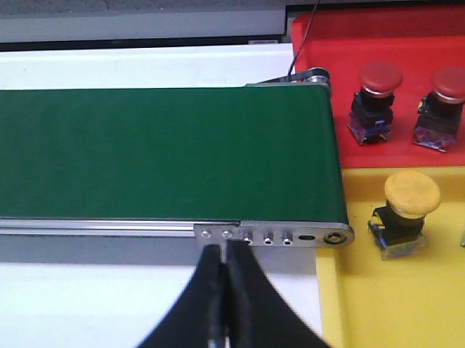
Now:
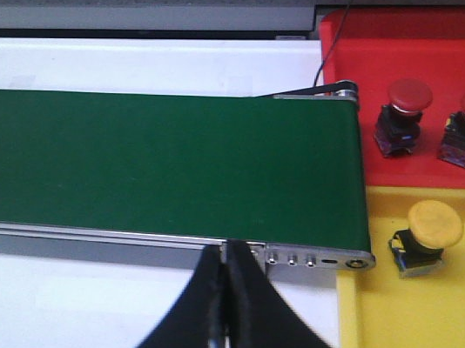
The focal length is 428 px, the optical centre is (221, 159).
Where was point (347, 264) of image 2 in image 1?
[324, 239]
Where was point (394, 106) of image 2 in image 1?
[366, 89]
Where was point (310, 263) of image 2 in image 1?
[286, 240]
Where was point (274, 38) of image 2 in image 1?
[247, 43]
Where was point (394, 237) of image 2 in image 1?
[373, 214]
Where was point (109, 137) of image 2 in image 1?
[77, 129]
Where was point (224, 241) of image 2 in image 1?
[196, 222]
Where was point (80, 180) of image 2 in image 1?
[46, 170]
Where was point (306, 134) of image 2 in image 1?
[279, 117]
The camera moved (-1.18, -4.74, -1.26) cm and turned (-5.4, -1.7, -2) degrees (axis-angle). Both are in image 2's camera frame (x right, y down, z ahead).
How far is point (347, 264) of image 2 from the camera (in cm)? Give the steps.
Same point in image 1: (324, 239)
Lens distortion: small
With the camera's turn undone = (324, 239) rotated by (5.4, 1.7, 2) degrees = (334, 202)
Shift in y = 202 - 264 = -62 px
Pixels from centre = 202 - 159 = 43 px
Depth = (focal length · move down - pixels from centre · move ahead) / shift = (428 · (-4.74) - 43 · (-1.26)) / (-62) = (-2028.72 - (-54.18)) / (-62) = -1974.54 / (-62) = 31.8 cm
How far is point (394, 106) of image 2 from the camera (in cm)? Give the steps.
Same point in image 1: (366, 89)
Lens distortion: small
With the camera's turn undone = (366, 89) rotated by (5.4, 1.7, 2) degrees = (387, 51)
Shift in y = 51 - 106 = -55 px
Pixels from centre = 51 - 159 = -108 px
Depth = (focal length · move down - pixels from centre · move ahead) / shift = (428 · (-4.74) - (-108) · (-1.26)) / (-55) = (-2028.72 - 136.08) / (-55) = -2164.8 / (-55) = 39.4 cm
